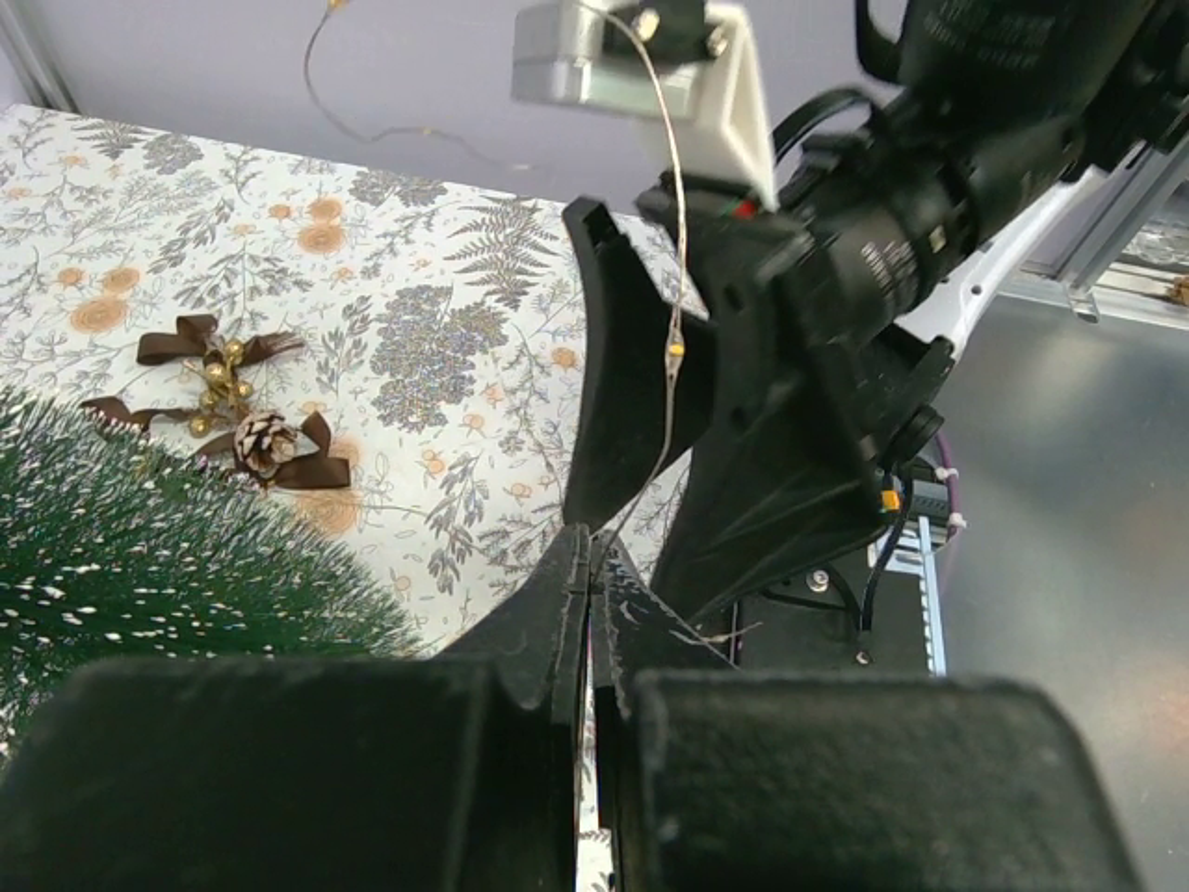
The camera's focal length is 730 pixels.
To grasp the small pinecone at 266,441, the gripper must open about 36 millimeters.
